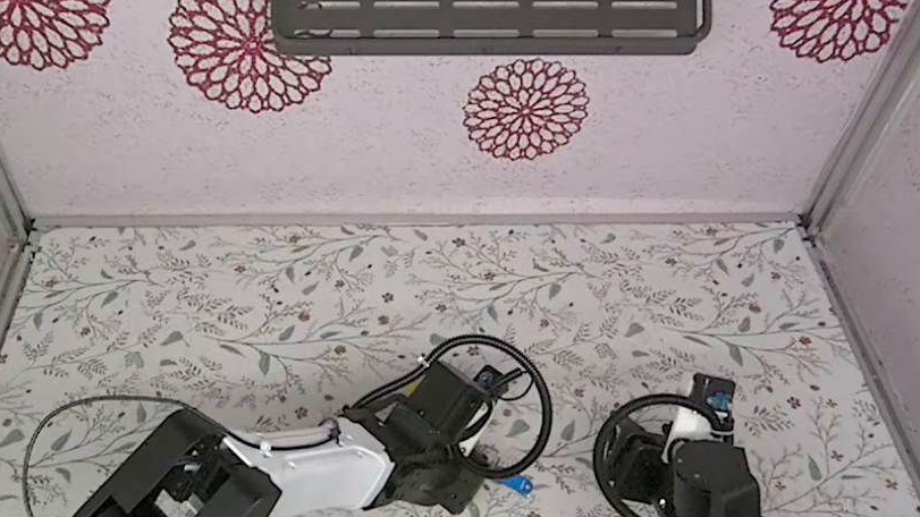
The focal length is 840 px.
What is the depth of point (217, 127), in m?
1.161
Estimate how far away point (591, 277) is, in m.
1.179
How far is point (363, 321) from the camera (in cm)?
112.8
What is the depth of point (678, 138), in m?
1.181
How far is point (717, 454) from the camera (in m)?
0.703
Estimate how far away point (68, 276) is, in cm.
118.1
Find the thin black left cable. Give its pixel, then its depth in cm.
(65, 417), 102.9 cm
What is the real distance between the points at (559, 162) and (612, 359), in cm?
30.6
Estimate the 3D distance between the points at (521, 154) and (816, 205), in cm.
45.4
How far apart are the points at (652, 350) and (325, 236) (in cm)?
48.3
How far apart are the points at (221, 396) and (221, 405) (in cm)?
1.3
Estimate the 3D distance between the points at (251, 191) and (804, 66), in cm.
76.7
